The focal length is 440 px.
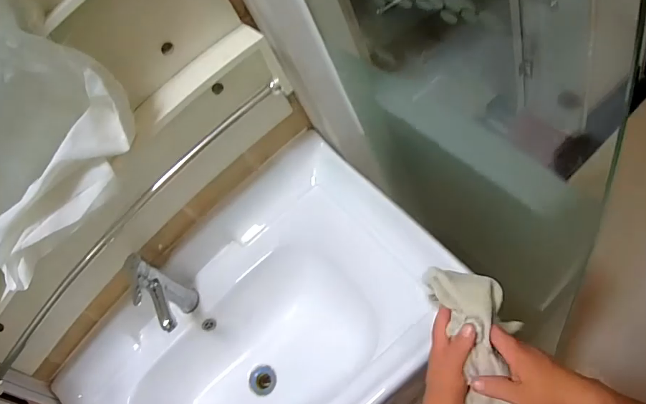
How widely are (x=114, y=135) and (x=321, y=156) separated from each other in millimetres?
414

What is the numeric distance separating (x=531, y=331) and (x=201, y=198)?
844mm

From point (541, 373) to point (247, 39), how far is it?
1.882ft

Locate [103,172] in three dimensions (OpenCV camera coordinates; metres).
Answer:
(-0.308, -0.047, 0.557)

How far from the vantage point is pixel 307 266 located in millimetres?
828

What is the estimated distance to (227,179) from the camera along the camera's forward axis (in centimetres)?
84.3

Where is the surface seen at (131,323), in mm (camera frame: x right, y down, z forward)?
(-418, 243, 847)

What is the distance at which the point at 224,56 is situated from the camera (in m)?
0.600

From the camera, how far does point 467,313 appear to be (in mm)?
441

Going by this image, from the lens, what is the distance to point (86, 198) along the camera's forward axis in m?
0.554

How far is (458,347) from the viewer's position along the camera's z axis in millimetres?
429

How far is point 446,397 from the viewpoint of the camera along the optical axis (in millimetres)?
413

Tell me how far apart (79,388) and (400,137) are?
34.68 inches

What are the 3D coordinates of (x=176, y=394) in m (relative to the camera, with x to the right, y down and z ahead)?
(-0.321, 0.386, 0.817)

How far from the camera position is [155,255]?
81.5cm

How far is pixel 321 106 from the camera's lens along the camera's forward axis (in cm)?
78.8
